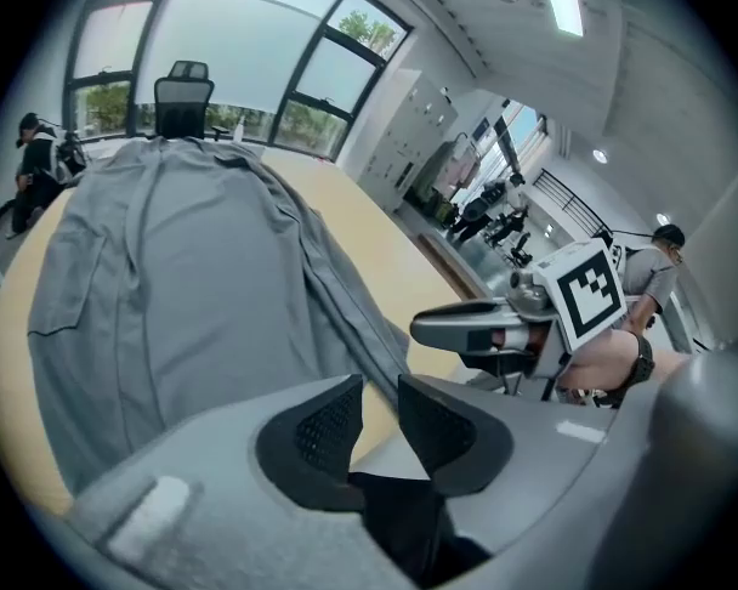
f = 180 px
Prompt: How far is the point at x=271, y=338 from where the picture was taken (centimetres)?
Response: Approximately 20.4cm

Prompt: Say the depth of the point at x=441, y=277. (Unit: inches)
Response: Approximately 20.5in

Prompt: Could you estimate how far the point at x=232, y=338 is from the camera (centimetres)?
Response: Approximately 18.2cm

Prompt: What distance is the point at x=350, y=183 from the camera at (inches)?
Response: Approximately 27.6in

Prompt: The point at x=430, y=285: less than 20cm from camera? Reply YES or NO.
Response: NO

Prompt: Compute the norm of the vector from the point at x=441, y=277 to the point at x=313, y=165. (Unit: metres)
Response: Approximately 0.692m

